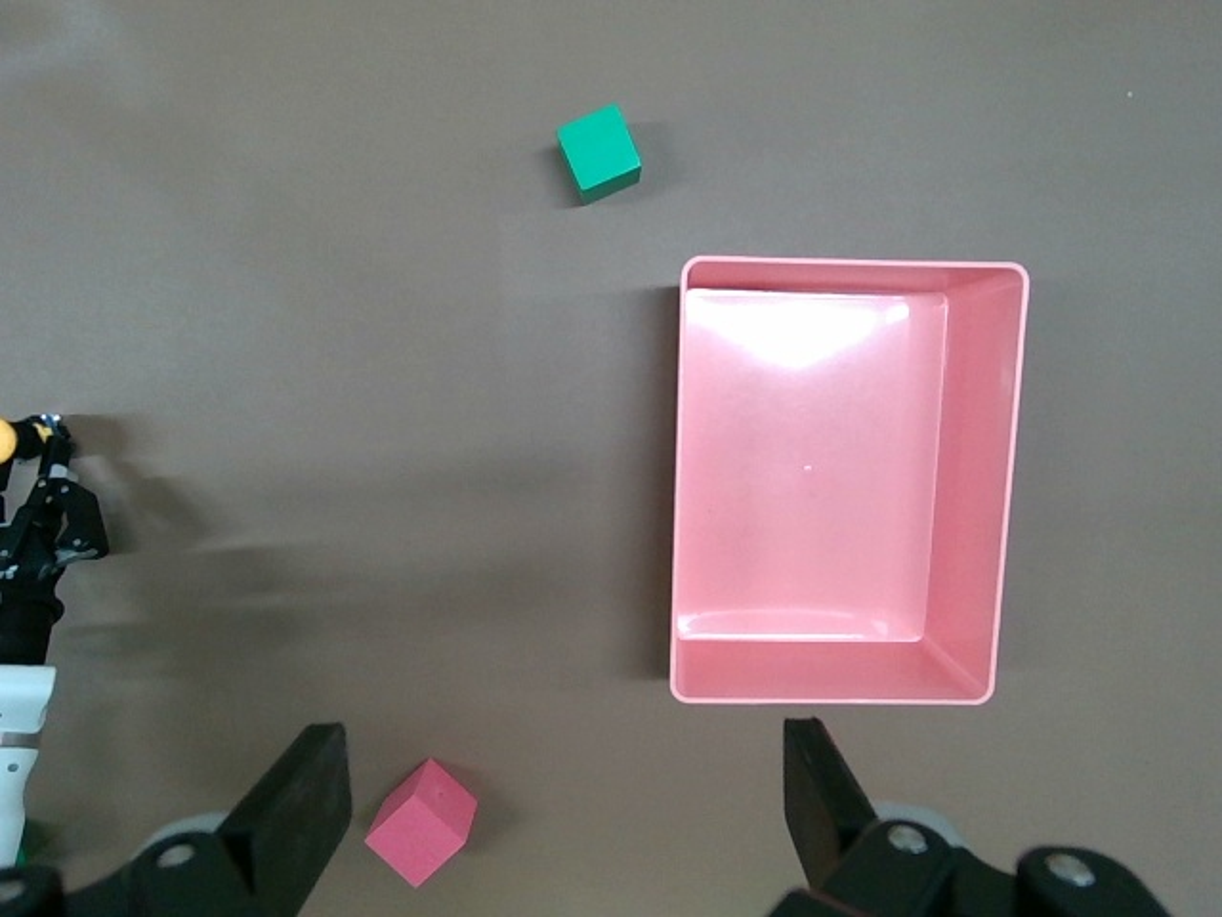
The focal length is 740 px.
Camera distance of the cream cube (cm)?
This photo doesn't show any cream cube.
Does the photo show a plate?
Nope
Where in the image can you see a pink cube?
[422, 822]
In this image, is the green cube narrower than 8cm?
Yep
